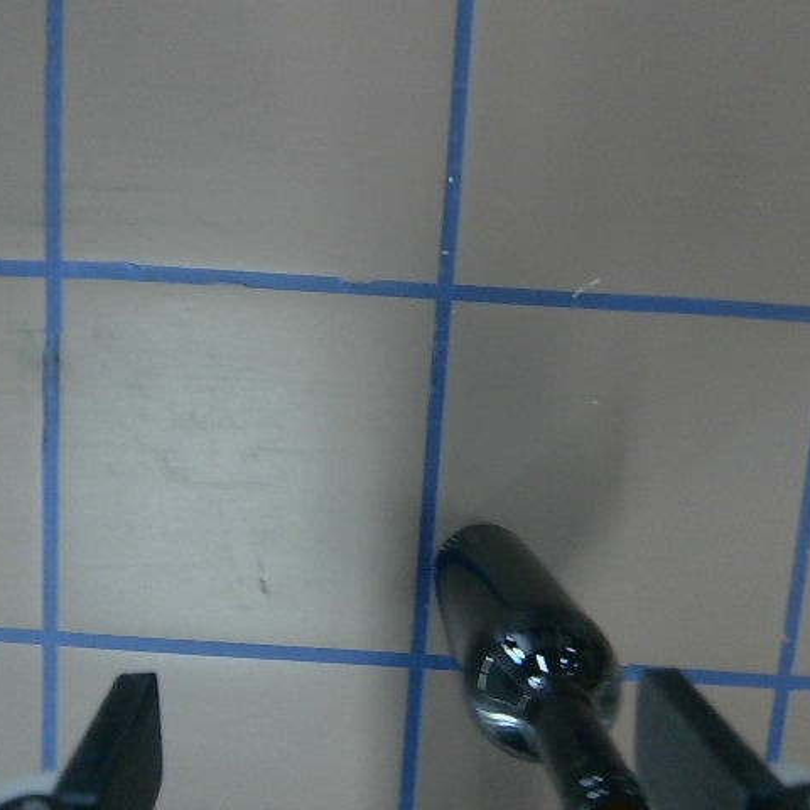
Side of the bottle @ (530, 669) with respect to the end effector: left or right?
Pretty sure it's right.
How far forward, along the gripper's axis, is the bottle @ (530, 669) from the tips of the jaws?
Still 16.9cm.
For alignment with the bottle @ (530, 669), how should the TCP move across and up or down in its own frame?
You'd move 7.3cm right and 7.3cm down.
